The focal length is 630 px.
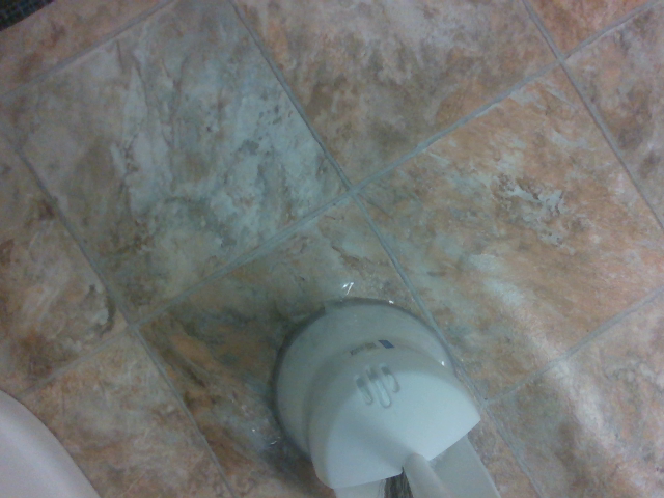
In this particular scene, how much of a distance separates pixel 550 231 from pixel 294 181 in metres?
0.205

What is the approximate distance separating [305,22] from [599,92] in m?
0.236

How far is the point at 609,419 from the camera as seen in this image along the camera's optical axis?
49.6 centimetres

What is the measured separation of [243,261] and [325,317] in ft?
0.251

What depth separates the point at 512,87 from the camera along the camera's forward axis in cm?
49.4

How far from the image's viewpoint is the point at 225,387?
482 millimetres

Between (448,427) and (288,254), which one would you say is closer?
(448,427)

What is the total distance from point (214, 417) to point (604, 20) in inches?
17.02

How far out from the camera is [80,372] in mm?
476

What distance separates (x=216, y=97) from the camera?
1.579ft

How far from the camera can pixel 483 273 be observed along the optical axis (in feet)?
1.616

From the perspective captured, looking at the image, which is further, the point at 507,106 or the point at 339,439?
the point at 507,106

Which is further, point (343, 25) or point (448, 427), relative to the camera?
point (343, 25)

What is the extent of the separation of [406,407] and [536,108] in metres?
0.287

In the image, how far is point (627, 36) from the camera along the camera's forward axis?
0.499 metres

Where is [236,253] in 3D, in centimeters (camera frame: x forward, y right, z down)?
(48.4, -7.5, 0.7)

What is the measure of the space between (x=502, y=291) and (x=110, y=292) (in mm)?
301

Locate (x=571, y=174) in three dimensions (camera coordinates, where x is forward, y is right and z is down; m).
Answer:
(0.498, 0.186, -0.055)

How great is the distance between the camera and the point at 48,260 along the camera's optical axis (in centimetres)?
47.5

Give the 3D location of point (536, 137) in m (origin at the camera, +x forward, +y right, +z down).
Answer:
(0.496, 0.159, -0.084)

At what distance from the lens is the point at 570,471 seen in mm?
495
